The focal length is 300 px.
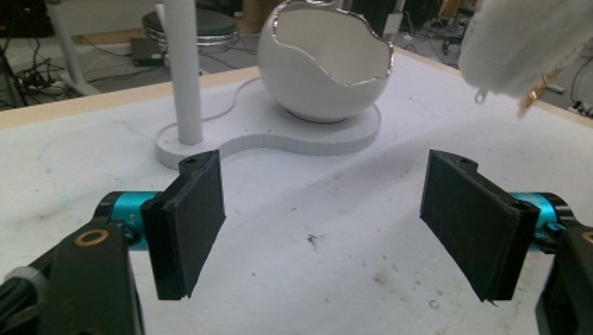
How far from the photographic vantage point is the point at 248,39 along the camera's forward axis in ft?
8.471

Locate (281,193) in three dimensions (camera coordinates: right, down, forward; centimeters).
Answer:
(-1.2, 2.1, 24.4)

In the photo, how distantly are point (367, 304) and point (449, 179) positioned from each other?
116 mm

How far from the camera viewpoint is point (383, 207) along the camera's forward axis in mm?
248

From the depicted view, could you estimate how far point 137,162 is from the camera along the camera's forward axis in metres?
0.249

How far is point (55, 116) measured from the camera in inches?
11.22

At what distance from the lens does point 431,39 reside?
3.552 metres

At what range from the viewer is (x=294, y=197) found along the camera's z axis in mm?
243

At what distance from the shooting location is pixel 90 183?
225 millimetres

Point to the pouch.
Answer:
[525,42]

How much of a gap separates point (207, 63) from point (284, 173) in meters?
2.009

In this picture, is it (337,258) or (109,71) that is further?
(109,71)

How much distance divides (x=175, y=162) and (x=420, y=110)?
0.320 metres

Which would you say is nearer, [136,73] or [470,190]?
[470,190]

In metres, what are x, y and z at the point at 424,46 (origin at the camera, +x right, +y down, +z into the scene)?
(1.381, -1.312, 3.267)

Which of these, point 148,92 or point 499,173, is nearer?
point 499,173

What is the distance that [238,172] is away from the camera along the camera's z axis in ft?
0.844

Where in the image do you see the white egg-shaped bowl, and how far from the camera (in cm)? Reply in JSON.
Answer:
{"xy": [322, 69], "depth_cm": 25.2}

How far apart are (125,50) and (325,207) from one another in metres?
2.308
